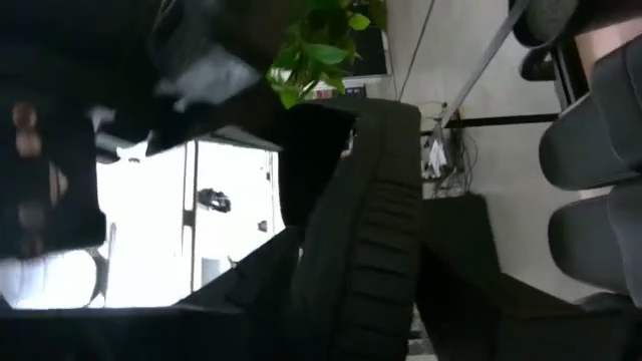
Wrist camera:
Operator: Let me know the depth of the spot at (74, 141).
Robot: I'd say 10.5 cm.
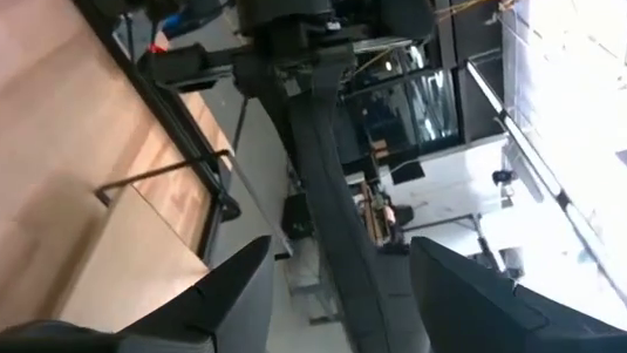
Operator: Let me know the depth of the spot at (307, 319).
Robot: I'd say 361.7 cm.
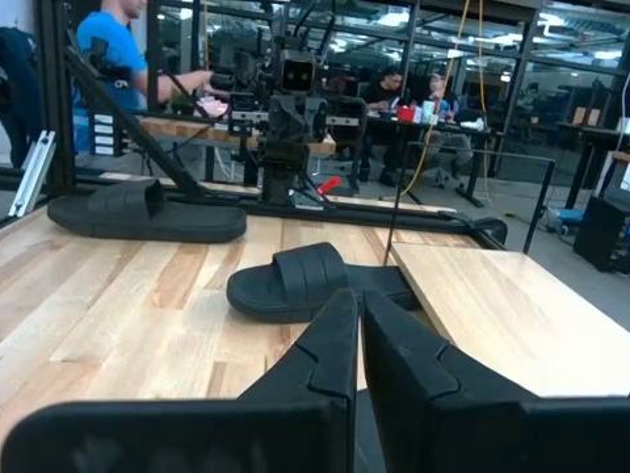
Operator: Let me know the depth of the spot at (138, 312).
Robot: I'd say 43.1 cm.
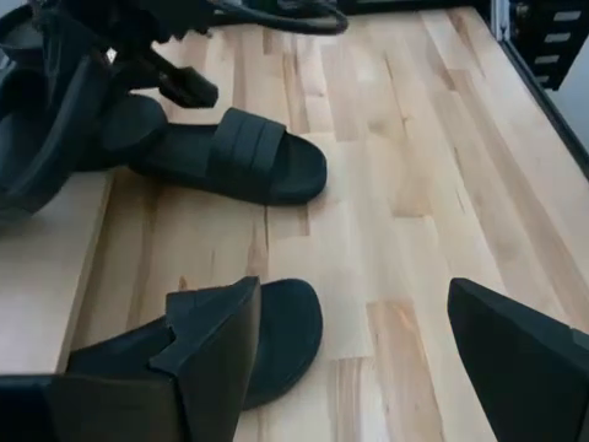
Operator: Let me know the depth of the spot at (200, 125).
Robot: I'd say 46.5 cm.
